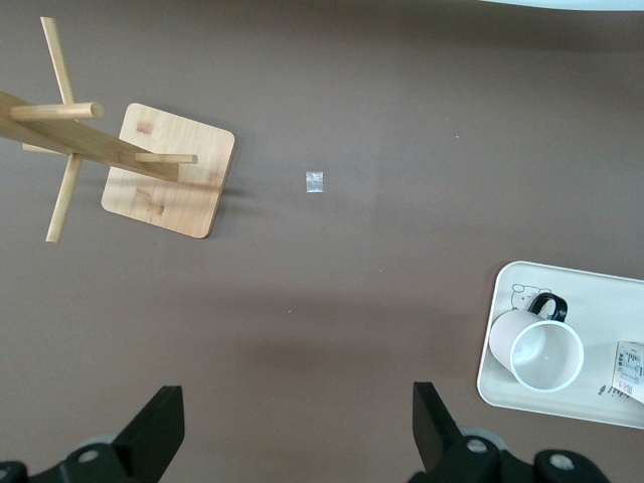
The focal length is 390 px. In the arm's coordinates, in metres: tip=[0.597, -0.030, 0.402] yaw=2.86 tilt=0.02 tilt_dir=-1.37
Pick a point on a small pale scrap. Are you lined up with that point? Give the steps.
Small pale scrap: pixel (317, 181)
Going straight down, the gripper lands at: (321, 269)
Offset right in the image ≈ -0.003 m
Offset up in the image ≈ 0.127 m
Image right, in the arm's axes = (cos(yaw), sin(yaw)) = (cos(2.86), sin(2.86)) = (-0.961, 0.278)
Image up, in the arm's axes = (-sin(yaw), cos(yaw)) = (-0.278, -0.961)
Move = offset right × image right + offset up × image up = -0.003 × (-0.961, 0.278) + 0.127 × (-0.278, -0.961) = (-0.032, -0.123) m
Goal = tip + move = (0.597, -0.030) + (-0.032, -0.123) = (0.565, -0.153) m
Distance to move = √((-0.032)² + (-0.123)²) = 0.127 m
Lined up (within 0.02 m)? 0.127 ≥ 0.02, so no
